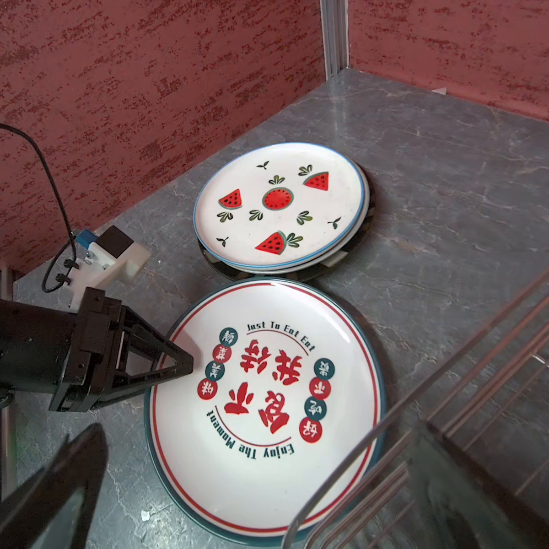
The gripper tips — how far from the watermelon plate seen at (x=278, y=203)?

12.7 inches

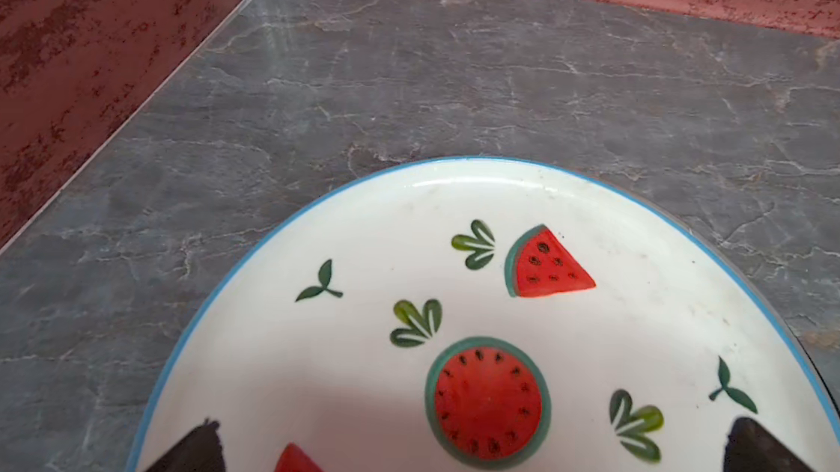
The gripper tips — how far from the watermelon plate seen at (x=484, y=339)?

3.4 inches

